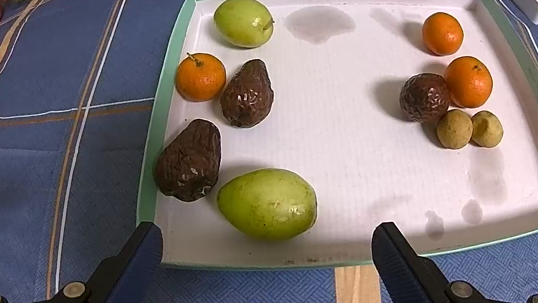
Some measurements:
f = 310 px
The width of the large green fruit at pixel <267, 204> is 3.7 centimeters.
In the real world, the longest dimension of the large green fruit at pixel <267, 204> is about 5.3 centimeters.
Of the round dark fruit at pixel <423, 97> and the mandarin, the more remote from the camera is the mandarin.
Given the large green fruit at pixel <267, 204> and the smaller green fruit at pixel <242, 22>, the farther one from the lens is the smaller green fruit.
